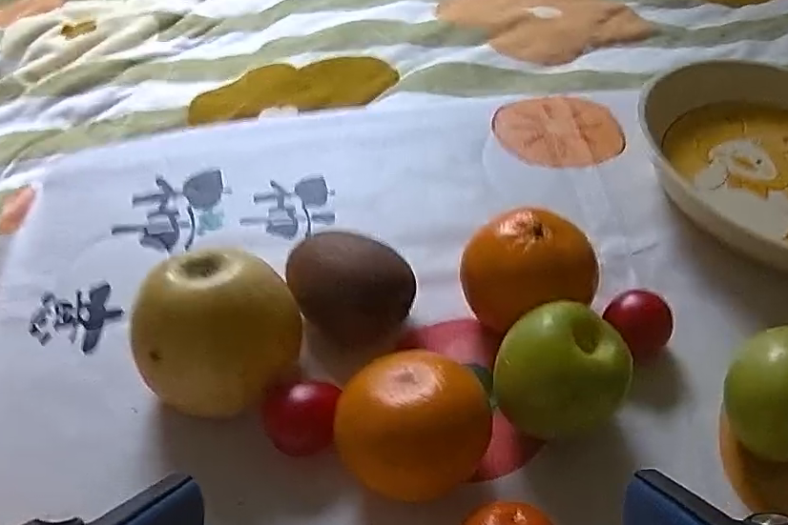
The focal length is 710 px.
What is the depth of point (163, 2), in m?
1.020
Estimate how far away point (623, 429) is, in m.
0.285
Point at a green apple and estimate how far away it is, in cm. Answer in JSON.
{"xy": [562, 370], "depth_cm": 25.3}
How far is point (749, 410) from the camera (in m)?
0.250
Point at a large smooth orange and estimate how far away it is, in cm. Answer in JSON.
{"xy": [412, 436], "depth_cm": 24.4}
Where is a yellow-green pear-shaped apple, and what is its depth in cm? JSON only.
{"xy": [216, 332], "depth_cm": 26.6}
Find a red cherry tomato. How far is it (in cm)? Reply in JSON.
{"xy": [301, 417], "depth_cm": 27.0}
